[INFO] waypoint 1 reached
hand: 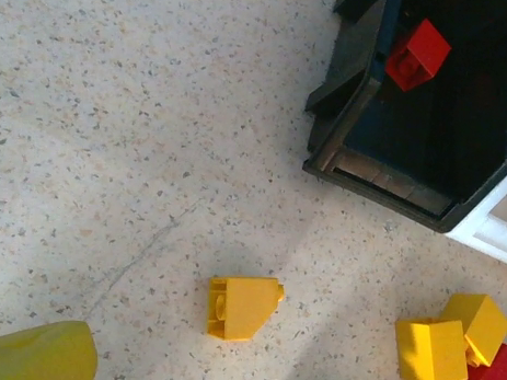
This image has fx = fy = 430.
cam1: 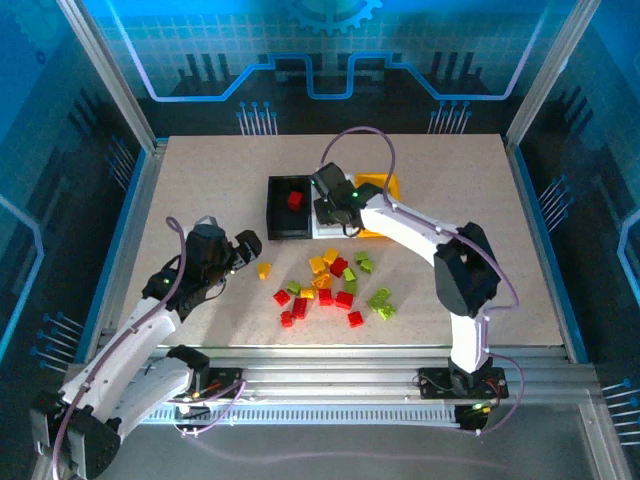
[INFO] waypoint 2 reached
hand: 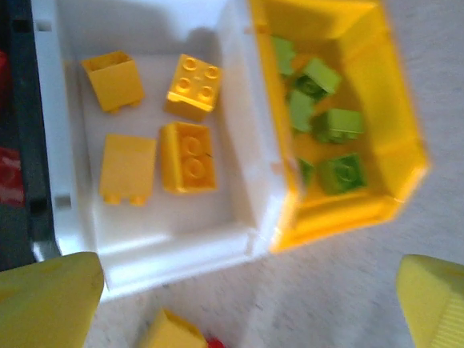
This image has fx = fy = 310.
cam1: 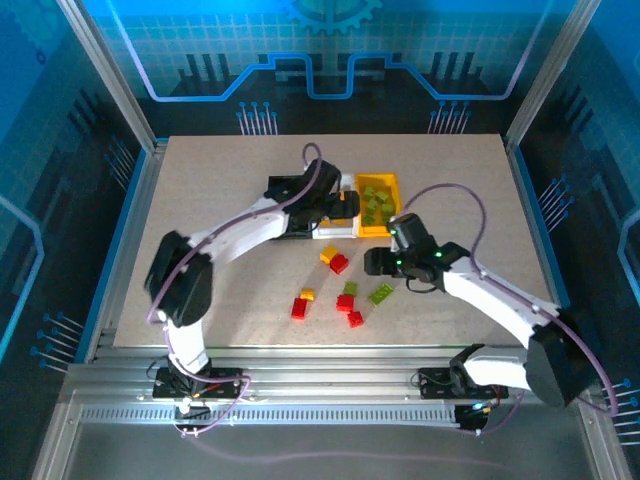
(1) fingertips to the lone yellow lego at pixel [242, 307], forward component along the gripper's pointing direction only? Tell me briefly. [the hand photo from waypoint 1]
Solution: 3.9 in ahead.
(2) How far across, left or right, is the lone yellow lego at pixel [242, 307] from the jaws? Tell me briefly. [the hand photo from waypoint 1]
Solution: Best guess: 1.2 in to the left.
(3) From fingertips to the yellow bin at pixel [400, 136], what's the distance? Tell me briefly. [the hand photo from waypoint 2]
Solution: Around 7.6 in, I'd say.
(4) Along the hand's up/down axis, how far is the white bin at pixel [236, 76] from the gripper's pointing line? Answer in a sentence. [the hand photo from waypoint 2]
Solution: The white bin at pixel [236, 76] is 1.0 in up.
